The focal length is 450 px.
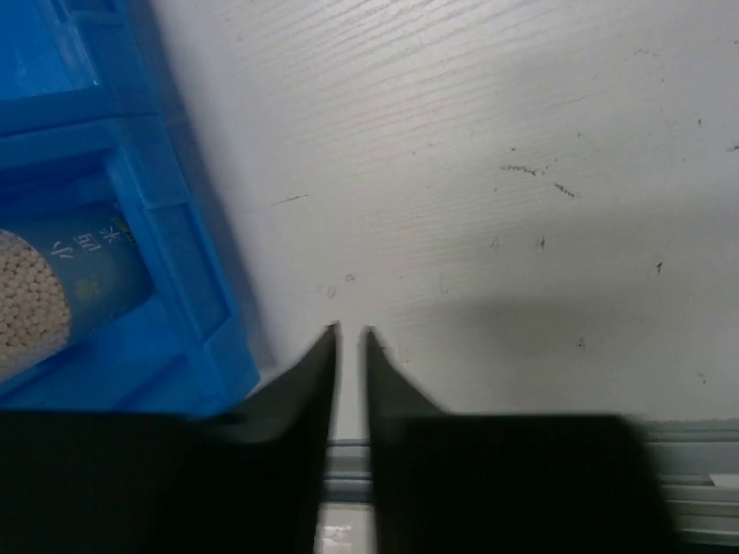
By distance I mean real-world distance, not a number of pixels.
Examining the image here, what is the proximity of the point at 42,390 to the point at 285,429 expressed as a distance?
33.4 cm

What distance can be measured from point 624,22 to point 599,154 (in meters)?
0.049

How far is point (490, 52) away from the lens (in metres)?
0.190

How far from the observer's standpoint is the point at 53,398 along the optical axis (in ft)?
0.956

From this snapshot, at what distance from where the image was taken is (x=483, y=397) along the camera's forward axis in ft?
0.826

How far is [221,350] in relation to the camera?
236 millimetres

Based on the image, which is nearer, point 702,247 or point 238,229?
point 702,247

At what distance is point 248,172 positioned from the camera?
0.244 m

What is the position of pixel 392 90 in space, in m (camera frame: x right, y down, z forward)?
(0.010, -0.089, 0.208)

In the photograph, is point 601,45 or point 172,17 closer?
point 601,45

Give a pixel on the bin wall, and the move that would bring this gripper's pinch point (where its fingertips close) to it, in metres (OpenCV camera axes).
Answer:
[185, 289], offset (-0.085, -0.014, 0.073)

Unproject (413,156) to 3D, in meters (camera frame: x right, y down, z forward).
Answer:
(0.021, -0.061, 0.215)

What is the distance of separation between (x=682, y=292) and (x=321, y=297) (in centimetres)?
17.8

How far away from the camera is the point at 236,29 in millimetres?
218

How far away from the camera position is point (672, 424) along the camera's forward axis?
0.738 feet

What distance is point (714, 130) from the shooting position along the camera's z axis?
0.581 feet

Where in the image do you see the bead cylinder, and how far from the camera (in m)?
[59,289], 0.183 m

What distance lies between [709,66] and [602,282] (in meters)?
0.094
